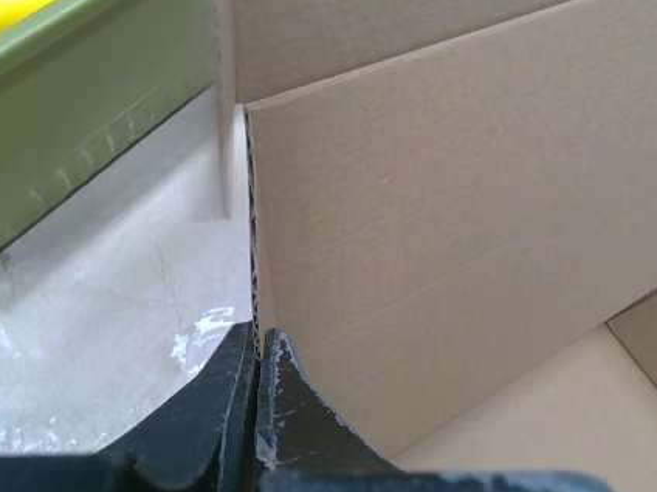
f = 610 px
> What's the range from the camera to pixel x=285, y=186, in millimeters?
Pixel x=285, y=186 sits about 168 mm away.
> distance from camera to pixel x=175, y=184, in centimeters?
The camera is 39.4 cm from pixel x=175, y=184.
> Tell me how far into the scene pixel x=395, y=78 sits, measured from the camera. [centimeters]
The camera is 17.7 cm from pixel x=395, y=78.
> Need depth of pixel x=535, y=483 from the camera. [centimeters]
It's about 3.3 cm away.
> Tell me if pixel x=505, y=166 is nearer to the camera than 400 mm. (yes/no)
yes
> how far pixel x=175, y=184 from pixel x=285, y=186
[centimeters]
Best guess: 24.4 cm.
